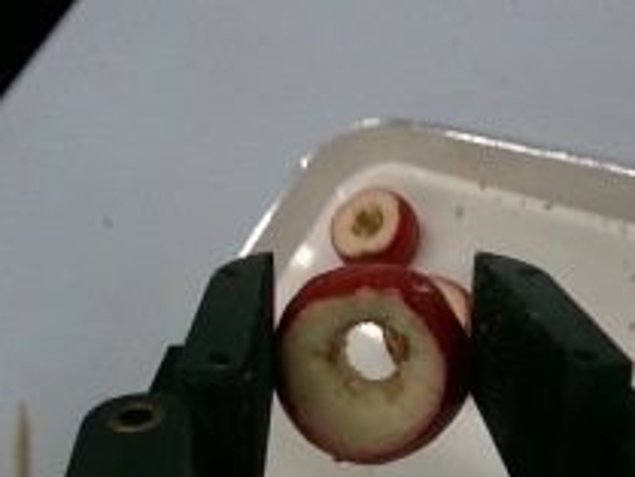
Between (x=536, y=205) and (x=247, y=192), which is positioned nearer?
(x=536, y=205)

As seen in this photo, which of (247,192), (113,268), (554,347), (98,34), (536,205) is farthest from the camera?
(98,34)

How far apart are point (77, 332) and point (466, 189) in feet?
0.626

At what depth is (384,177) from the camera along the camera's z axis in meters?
0.252

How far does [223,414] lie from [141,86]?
0.347 metres

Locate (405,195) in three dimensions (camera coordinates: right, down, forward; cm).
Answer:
(3.2, -1.5, 24.2)

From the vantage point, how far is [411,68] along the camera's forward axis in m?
0.278

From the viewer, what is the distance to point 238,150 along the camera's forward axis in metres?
0.311

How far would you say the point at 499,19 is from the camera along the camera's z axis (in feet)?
0.871

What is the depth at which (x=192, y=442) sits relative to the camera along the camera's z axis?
0.214 feet

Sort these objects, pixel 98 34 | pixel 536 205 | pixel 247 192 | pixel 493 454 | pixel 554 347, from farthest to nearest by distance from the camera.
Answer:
pixel 98 34 → pixel 247 192 → pixel 536 205 → pixel 493 454 → pixel 554 347

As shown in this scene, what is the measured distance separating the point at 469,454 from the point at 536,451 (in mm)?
114

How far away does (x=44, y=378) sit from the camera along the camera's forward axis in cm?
30.1

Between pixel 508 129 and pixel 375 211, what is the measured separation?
5.8cm

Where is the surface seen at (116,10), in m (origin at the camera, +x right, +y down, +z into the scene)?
(-0.137, -0.156, 0.457)

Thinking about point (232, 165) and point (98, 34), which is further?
point (98, 34)

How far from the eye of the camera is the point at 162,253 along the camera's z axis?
0.993 ft

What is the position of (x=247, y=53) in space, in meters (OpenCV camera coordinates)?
(-0.036, -0.096, 0.347)

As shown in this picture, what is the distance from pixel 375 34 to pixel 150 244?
0.141 meters

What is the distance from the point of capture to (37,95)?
45.3cm

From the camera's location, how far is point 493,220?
0.712 ft

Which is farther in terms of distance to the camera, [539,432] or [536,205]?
[536,205]
